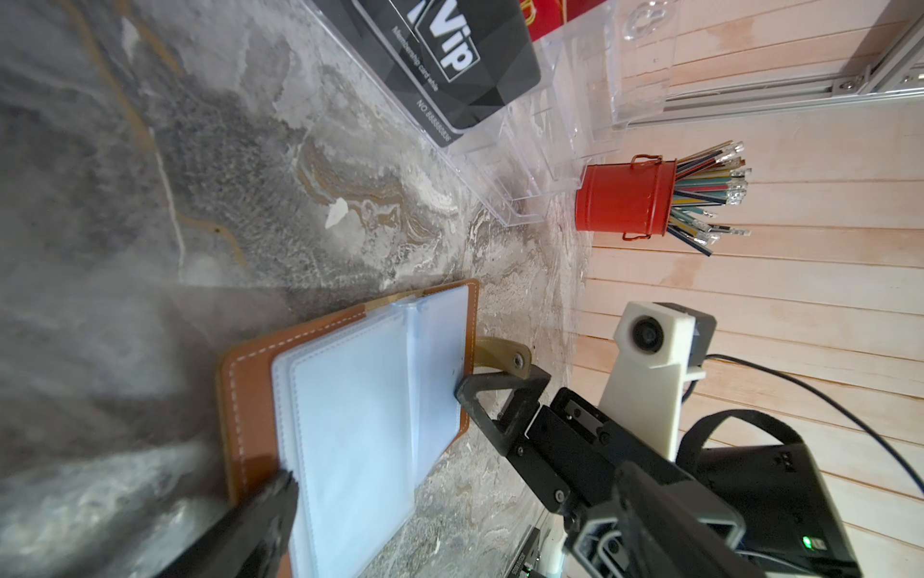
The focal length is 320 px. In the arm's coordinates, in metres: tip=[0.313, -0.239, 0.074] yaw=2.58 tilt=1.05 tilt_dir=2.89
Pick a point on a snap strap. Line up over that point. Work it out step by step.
Snap strap: pixel (499, 357)
Spot straight below the gripper: (341, 436)
Offset right in the picture ≈ 0.128 m
Offset up in the picture ≈ -0.013 m (as if seen from straight overhead; perspective puts the point's pixel above the landing spot)
Picture right, in the arm's axes = (cos(yaw), sin(yaw)) = (cos(2.58), sin(2.58)) = (-0.846, 0.533)
Picture up, in the arm's axes = (-sin(yaw), cos(yaw)) = (-0.533, -0.846)
Move = offset right × picture right + offset up × picture up = 0.128 × (-0.846, 0.533) + (-0.013) × (-0.533, -0.846) = (-0.101, 0.079) m
New position = tip + move = (0.313, -0.239) + (-0.101, 0.079) = (0.212, -0.160) m
Length of the move = √((-0.101)² + 0.079²) = 0.128 m
Lined up before moving (within 0.02 m)? 0.128 ≥ 0.02, so no
